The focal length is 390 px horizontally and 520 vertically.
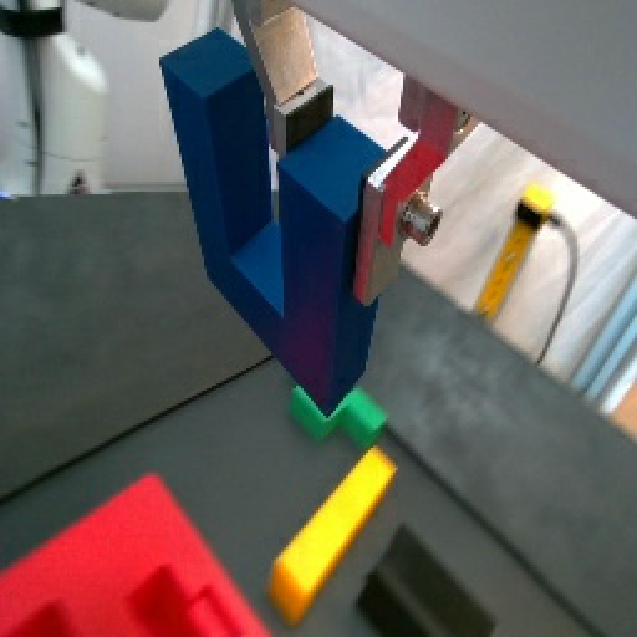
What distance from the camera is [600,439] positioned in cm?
55.3

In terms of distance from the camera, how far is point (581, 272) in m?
0.623

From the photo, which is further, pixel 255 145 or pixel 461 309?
pixel 461 309

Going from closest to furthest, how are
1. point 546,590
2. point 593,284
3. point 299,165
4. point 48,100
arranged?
point 299,165
point 48,100
point 546,590
point 593,284

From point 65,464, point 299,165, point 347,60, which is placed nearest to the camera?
point 299,165

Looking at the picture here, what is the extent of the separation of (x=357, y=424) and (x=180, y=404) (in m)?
0.248

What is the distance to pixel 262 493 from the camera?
45.7 centimetres

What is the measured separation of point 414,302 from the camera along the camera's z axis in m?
0.674

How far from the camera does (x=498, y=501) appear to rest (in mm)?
552

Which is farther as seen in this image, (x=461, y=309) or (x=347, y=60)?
(x=347, y=60)

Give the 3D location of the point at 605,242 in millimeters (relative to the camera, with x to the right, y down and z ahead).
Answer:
(458, -92, 599)

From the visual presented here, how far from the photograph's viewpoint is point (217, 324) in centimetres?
55.4

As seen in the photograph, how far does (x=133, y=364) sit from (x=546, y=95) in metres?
0.465

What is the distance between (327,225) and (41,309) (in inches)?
14.82

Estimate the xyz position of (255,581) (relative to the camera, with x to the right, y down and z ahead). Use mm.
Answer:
(-55, 192, 383)

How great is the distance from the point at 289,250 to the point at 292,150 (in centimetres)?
2.7

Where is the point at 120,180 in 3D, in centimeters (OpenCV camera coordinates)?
(-47.3, -26.3, 96.3)

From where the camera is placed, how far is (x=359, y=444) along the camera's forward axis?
0.575 meters

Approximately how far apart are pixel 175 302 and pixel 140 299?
1.88 inches

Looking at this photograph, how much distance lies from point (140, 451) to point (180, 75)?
0.366m

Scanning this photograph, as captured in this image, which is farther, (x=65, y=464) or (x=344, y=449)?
(x=344, y=449)

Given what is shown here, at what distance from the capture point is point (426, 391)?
62.2 centimetres

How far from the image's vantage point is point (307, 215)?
0.130 m
